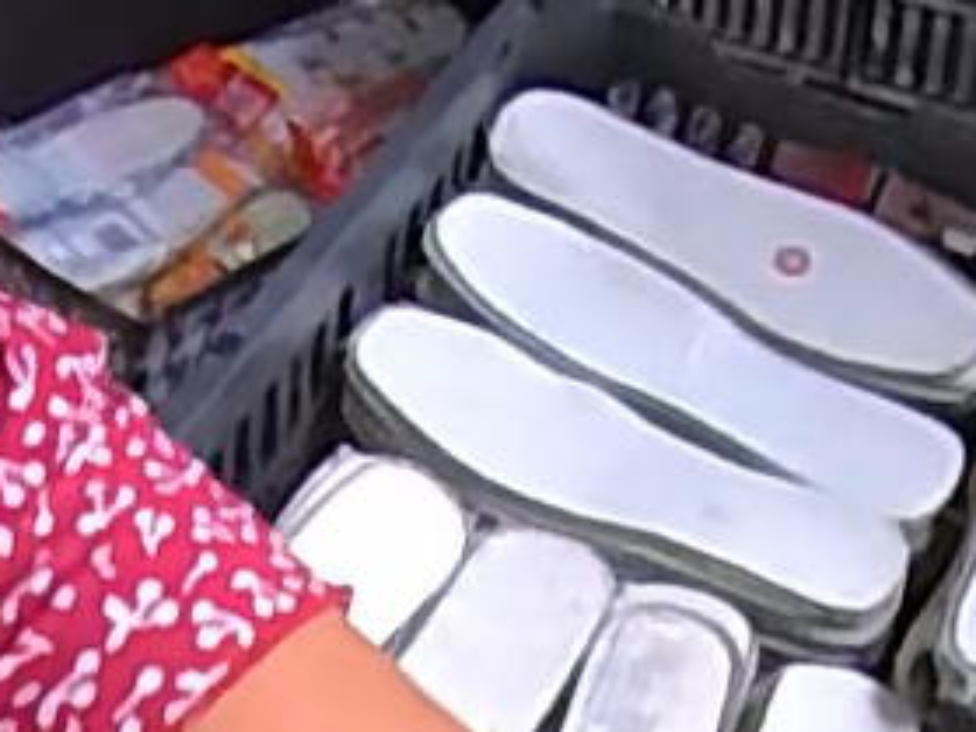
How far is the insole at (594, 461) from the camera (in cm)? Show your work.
Opposite edges: (349, 348), (886, 600)
Physical size ≈ 22.8 cm
Apparent size = √((886 − 349)² + (600 − 348)²) = 593 px
Focal length ≈ 2010 px
Distance from the camera = focal length × physical size / apparent size = 2010 × 22.8 / 593 = 77.3 cm
